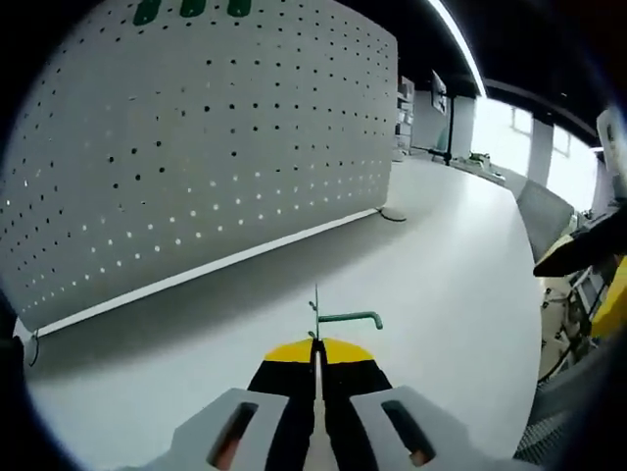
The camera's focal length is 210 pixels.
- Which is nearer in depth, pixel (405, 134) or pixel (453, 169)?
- Should be pixel (453, 169).
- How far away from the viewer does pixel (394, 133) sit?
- Maybe 33.2 centimetres.
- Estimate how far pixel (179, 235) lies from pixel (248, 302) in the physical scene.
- Approximately 10.2 centimetres.
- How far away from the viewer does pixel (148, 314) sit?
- It's about 15.7 centimetres away.
